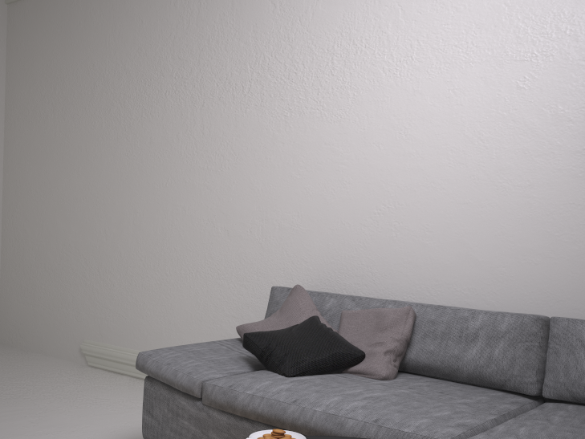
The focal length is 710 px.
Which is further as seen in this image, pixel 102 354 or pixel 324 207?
pixel 102 354

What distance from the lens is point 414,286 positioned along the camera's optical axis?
360cm

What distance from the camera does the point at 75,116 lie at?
17.8ft

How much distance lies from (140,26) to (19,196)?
1.91 m

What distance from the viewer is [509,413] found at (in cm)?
264

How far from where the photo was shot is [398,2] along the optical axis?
370 centimetres

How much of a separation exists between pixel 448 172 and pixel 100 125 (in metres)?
2.82

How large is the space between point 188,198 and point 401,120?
5.27ft

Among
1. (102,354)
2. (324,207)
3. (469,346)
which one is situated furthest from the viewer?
(102,354)

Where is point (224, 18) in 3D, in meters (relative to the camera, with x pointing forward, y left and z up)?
(4.47, 0.43, 1.26)

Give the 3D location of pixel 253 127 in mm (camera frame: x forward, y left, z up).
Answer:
(4294, 233, 556)

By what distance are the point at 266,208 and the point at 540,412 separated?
208cm

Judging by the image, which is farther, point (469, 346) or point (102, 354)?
point (102, 354)

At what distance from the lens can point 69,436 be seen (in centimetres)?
351

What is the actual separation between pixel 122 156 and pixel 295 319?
7.44 feet

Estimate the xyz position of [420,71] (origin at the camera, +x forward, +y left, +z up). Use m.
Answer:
(3.61, -0.64, 0.74)

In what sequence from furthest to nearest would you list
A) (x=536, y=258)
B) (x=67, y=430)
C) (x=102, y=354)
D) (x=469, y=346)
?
1. (x=102, y=354)
2. (x=67, y=430)
3. (x=536, y=258)
4. (x=469, y=346)

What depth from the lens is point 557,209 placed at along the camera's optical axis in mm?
3174

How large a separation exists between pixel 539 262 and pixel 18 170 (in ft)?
14.4

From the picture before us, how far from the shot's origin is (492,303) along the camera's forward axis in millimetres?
3344

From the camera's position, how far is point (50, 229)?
5598 mm

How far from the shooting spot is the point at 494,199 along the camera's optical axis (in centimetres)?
335

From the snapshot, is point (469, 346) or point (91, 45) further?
point (91, 45)
